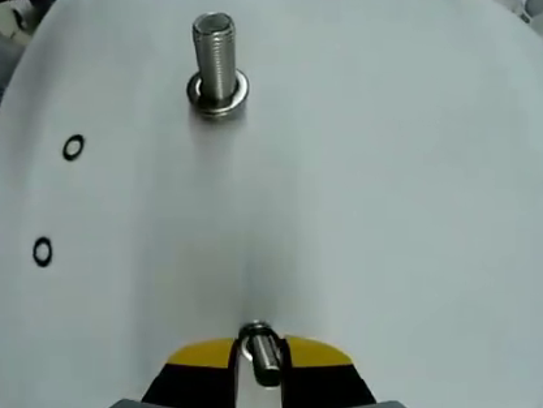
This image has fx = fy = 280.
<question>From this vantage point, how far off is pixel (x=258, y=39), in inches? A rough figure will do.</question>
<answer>Approx. 7 inches</answer>
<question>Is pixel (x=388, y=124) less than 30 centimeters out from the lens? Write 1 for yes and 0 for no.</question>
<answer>1</answer>
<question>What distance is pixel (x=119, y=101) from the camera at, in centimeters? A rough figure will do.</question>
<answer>Approx. 16 centimeters</answer>
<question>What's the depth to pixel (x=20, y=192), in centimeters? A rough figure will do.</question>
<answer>Approx. 14 centimeters</answer>
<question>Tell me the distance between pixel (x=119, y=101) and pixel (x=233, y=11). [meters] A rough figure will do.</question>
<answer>Approx. 0.12 meters</answer>
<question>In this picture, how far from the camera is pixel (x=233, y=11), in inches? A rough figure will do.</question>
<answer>Approx. 8 inches</answer>
